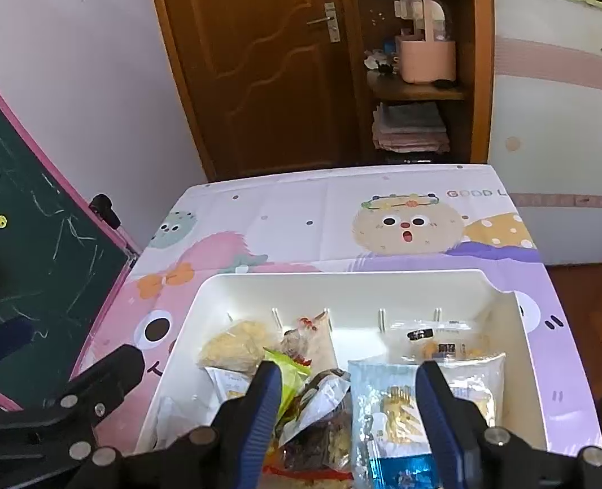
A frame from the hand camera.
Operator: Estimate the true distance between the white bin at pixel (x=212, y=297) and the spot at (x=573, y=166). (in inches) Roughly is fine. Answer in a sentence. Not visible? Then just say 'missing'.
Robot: My estimate is 46 inches.
